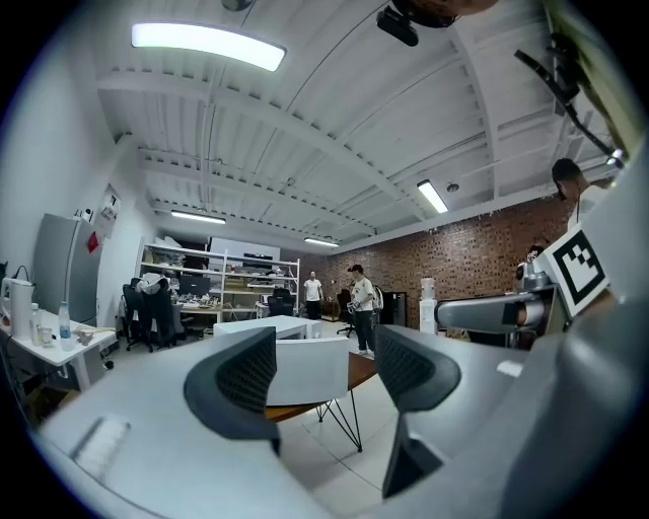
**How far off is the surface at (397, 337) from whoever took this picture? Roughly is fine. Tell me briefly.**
Roughly 3 in.

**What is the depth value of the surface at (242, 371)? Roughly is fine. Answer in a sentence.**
It's 2 in away.

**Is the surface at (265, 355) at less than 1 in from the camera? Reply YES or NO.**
NO

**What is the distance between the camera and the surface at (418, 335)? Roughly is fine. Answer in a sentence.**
The surface at (418, 335) sits about 3 in away.

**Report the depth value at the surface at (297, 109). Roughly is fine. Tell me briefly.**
55 in.

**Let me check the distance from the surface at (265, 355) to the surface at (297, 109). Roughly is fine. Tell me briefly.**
approx 85 in

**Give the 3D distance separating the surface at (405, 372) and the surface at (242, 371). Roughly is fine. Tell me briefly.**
Approximately 3 in.

